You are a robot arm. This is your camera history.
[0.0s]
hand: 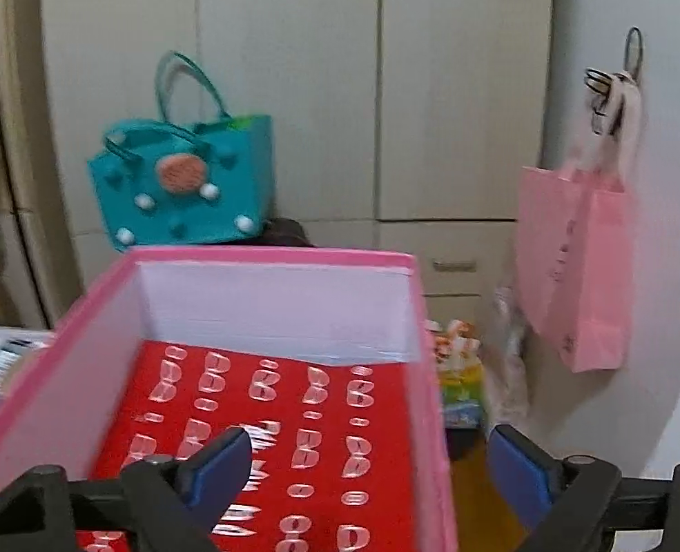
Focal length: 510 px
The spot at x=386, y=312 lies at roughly 0.384 metres from the camera.
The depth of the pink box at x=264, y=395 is 0.357 metres.
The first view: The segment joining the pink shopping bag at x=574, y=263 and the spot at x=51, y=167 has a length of 1.306 metres.
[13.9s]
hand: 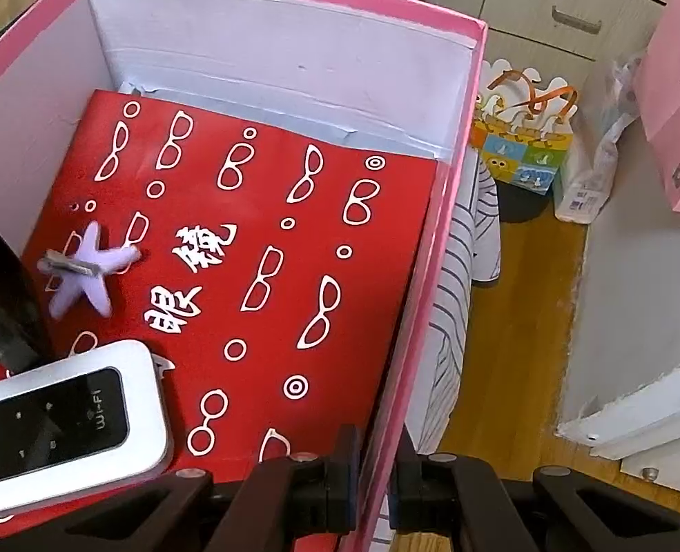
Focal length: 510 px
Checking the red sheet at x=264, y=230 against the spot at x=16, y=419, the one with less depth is the spot at x=16, y=419.
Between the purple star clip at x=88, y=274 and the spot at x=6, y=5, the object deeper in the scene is the spot at x=6, y=5.
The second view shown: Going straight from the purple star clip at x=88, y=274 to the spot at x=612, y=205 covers 1.048 metres.
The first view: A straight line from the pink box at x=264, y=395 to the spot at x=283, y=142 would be 0.798 metres long.
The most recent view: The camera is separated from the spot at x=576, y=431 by 0.871 metres.
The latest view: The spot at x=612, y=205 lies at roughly 0.991 metres from the camera.
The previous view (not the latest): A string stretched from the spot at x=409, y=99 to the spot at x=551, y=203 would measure 0.379 metres.
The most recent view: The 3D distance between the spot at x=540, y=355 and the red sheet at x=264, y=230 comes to 0.903 metres.
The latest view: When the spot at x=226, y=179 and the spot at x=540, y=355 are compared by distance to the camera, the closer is the spot at x=226, y=179.
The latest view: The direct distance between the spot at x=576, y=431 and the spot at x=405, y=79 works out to 0.856 metres.
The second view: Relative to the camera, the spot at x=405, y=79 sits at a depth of 0.228 metres.
